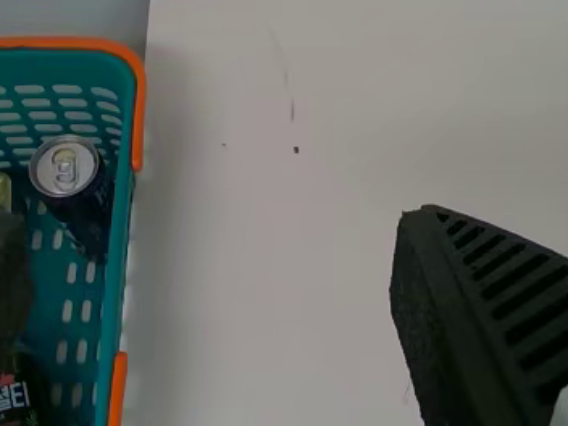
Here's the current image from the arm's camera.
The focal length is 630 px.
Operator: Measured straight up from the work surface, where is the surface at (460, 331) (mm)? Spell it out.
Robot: Three hundred fifty-six millimetres.
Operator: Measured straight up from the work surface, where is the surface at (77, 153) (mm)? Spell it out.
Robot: Sixteen millimetres.
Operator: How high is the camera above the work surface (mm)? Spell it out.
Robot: Four hundred forty-five millimetres.
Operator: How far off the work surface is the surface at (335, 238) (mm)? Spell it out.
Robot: Zero millimetres.
